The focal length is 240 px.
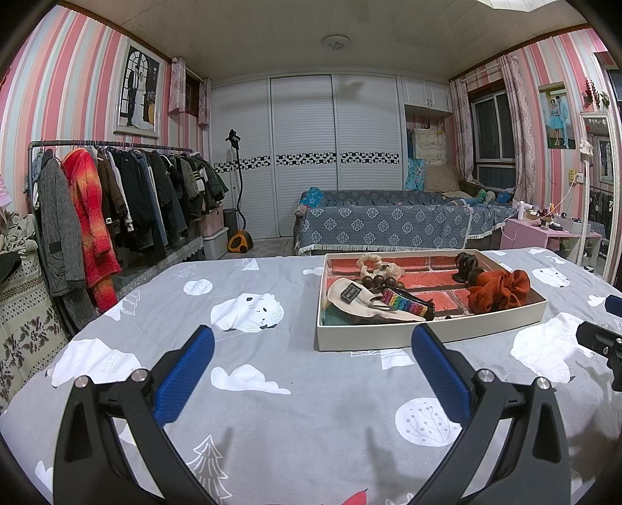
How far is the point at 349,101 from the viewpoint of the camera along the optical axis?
3054mm

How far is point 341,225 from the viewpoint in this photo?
1575 millimetres

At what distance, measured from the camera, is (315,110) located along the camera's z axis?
122.66 inches

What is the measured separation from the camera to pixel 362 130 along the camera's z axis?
3.207 metres

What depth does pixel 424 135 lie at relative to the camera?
325.7cm

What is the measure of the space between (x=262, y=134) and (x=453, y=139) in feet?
10.047

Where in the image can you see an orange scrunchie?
(500,289)

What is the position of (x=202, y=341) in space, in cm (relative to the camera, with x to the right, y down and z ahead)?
(-4.2, 3.3, 8.2)

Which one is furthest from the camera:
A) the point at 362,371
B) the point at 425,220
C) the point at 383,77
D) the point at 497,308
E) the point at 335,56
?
the point at 383,77

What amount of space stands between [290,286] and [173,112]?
2940 millimetres

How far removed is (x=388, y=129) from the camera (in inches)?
125.33

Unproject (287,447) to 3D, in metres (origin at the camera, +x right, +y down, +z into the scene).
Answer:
(-0.019, 0.147, 0.139)

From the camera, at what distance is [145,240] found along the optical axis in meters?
1.401

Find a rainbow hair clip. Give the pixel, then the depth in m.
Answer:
[404, 302], 0.270 m

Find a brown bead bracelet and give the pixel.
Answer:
(379,281)

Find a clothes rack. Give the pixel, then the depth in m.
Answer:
(116, 195), 0.973 m

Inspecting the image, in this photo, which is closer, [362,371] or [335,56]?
[362,371]

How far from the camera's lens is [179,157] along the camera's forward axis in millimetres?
1877

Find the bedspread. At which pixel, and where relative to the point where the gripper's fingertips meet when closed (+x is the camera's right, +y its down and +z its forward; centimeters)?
[271,408], offset (-3.5, 10.0, 4.8)

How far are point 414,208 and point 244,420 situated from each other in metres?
1.652

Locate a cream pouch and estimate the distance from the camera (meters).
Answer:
[350, 300], 0.285 meters

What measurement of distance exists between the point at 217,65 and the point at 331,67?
5.575ft

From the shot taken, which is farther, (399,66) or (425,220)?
(399,66)
